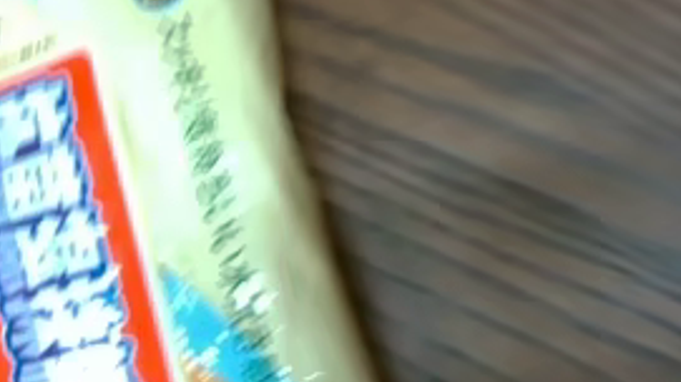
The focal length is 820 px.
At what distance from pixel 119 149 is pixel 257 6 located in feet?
0.159

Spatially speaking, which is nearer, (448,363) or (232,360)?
(232,360)

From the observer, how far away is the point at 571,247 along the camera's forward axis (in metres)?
0.193

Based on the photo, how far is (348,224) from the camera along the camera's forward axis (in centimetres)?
20.4

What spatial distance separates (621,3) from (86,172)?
0.424ft

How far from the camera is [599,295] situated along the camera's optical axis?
19.0 centimetres

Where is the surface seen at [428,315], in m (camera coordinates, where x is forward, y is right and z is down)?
(0.197, 0.021, 0.030)

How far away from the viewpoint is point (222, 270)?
0.579 feet

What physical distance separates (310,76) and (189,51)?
0.108 ft

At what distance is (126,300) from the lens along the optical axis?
0.584 feet

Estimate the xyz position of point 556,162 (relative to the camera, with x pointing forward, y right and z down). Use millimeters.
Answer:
(196, 50, -6)

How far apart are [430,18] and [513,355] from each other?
83 millimetres

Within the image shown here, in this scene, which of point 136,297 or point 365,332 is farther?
point 365,332

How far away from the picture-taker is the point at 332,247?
204 mm

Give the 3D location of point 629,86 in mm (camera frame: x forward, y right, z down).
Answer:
(194, 65, -23)

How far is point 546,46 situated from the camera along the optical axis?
0.199 metres

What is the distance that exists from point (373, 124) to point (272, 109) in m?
0.028

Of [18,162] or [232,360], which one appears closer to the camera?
[232,360]

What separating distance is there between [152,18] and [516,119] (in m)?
0.090

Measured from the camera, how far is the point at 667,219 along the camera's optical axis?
18.9 centimetres

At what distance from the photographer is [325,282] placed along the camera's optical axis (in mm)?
178
